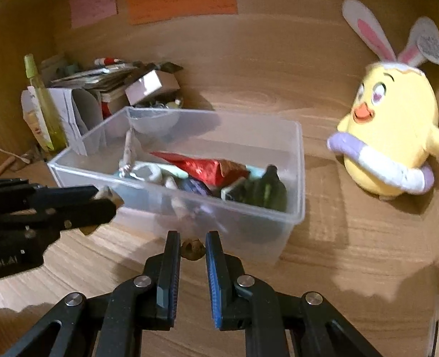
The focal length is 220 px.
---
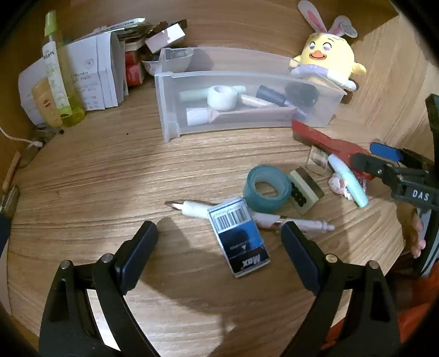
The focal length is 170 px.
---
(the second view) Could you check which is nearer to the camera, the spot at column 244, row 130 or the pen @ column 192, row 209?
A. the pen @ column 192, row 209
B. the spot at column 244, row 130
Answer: A
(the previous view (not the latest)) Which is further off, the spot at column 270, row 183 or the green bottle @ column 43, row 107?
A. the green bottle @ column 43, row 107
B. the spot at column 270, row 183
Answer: A
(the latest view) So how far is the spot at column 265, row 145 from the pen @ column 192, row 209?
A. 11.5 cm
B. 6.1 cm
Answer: A
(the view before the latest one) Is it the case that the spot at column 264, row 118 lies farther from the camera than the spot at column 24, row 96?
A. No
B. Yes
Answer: A
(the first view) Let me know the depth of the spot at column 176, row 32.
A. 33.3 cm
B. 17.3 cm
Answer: A
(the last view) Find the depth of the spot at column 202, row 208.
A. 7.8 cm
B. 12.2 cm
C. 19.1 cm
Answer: B
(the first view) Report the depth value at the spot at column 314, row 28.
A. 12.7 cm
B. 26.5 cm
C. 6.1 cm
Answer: B
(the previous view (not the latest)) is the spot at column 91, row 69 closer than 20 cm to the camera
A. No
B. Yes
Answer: A
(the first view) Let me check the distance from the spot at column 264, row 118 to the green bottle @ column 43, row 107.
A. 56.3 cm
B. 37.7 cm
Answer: B
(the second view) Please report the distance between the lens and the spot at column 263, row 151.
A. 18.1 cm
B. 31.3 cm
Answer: A
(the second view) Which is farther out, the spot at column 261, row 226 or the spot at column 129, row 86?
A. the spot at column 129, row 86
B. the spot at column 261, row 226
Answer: A
